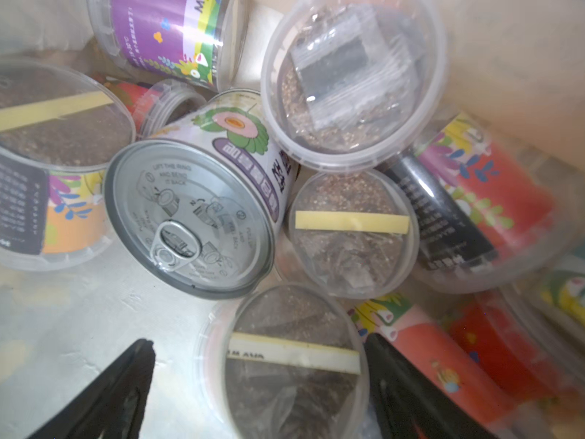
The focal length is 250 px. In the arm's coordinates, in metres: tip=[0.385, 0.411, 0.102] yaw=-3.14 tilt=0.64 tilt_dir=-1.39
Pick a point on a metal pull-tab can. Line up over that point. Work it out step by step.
Metal pull-tab can: pixel (189, 216)
Where the gripper would land: (276, 308)
Error right in the picture ≈ -0.036 m
Error up in the picture ≈ 0.051 m
Picture right, in the arm's axes = (cos(yaw), sin(yaw)) = (cos(-3.14), sin(-3.14)) = (-1.000, -0.002)
Picture up, in the arm's axes = (-sin(yaw), cos(yaw)) = (0.002, -1.000)
Move = error right × picture right + error up × picture up = -0.036 × (-1.000, -0.002) + 0.051 × (0.002, -1.000) = (0.036, -0.051) m
New position = tip + move = (0.385, 0.411) + (0.036, -0.051) = (0.421, 0.360) m
Length of the move = √(0.036² + (-0.051)²) = 0.062 m
Lined up before the move (within 0.02 m)? 0.062 ≥ 0.02, so no
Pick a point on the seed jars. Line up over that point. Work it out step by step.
Seed jars: pixel (354, 231)
Where the gripper would land: (276, 308)
Error right in the picture ≈ 0.040 m
Error up in the picture ≈ 0.046 m
Picture right, in the arm's axes = (cos(yaw), sin(yaw)) = (cos(-3.14), sin(-3.14)) = (-1.000, -0.002)
Picture up, in the arm's axes = (-sin(yaw), cos(yaw)) = (0.002, -1.000)
Move = error right × picture right + error up × picture up = 0.040 × (-1.000, -0.002) + 0.046 × (0.002, -1.000) = (-0.040, -0.046) m
New position = tip + move = (0.385, 0.411) + (-0.040, -0.046) = (0.345, 0.365) m
Length of the move = √((-0.040)² + (-0.046)²) = 0.061 m
Lined up before the move (within 0.02 m)? 0.061 ≥ 0.02, so no
